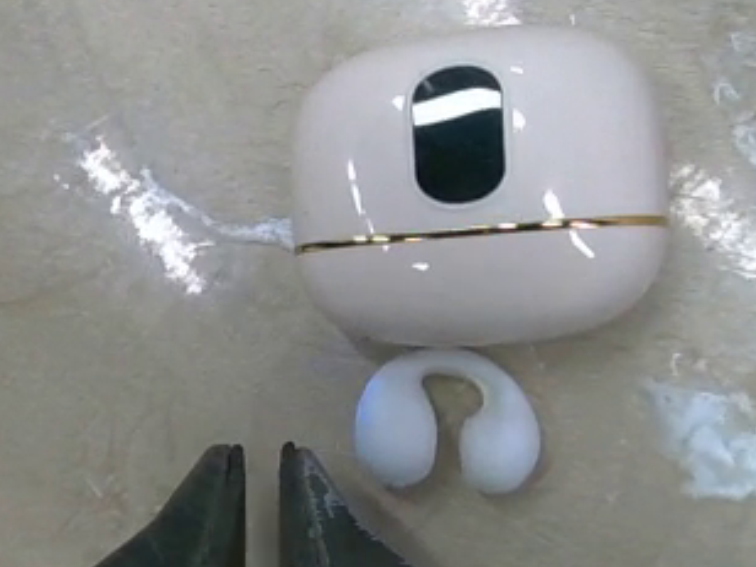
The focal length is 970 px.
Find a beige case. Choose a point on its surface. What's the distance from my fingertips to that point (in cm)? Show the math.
Where the fingertips would meet: at (258, 467), depth: about 14.9 cm
Beige case: at (538, 261), depth: about 12.9 cm
Forward = object depth - fingertip depth = 12.9 - 14.9 = -2.0 cm
Right of the fingertips: about 3.8 cm
Down from the fingertips: about -3.0 cm
Straight-line distance = sqrt(forward^2 + right^2 + down^2) = sqrt((-2.0)^2 + 3.8^2 + (-3.0)^2) = 5.2 cm
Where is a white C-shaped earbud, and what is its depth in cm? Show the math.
Pixel: (398, 428)
Edge pixels: (358, 414), (536, 424)
Apparent span = sqrt((536 - 358)^2 + (424 - 414)^2) = 178 px
Physical span: about 2.7 cm
Depth = focal length * physical span / apparent span = 970 * 2.7 / 178 = 14.7 cm
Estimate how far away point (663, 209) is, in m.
0.13
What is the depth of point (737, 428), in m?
0.14
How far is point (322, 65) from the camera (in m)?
0.16
